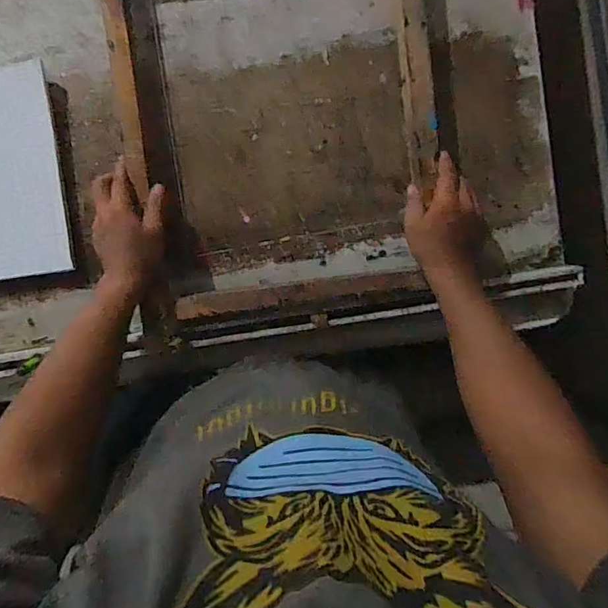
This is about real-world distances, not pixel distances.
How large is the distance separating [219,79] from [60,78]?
0.205 meters

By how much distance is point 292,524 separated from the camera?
0.306m

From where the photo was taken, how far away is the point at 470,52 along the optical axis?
0.626 m

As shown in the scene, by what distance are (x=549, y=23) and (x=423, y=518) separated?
97.7 cm

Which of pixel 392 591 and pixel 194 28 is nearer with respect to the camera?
pixel 392 591

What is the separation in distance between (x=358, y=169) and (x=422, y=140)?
0.309ft

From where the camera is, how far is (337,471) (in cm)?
37.0

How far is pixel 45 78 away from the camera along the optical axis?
0.577 meters

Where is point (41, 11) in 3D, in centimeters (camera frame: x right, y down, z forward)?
(-34.1, -38.0, 57.2)

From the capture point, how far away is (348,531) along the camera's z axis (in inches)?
11.91

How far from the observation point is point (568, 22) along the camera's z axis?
0.873 metres

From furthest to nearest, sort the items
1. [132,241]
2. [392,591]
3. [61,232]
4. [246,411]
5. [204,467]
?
[61,232] > [132,241] > [246,411] > [204,467] > [392,591]

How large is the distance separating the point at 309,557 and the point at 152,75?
580mm

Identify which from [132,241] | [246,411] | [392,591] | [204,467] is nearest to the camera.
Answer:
[392,591]

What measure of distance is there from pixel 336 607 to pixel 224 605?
60 millimetres

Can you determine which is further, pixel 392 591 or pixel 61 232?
pixel 61 232

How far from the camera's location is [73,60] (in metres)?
0.582

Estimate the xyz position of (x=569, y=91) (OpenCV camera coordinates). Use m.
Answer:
(0.500, -0.407, 0.910)

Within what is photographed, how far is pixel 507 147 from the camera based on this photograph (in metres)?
0.658

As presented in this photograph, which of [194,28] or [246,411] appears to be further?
[194,28]

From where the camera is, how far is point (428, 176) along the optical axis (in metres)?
0.602

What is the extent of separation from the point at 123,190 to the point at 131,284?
0.383ft

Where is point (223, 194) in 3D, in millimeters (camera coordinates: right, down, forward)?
(-110, -151, 639)
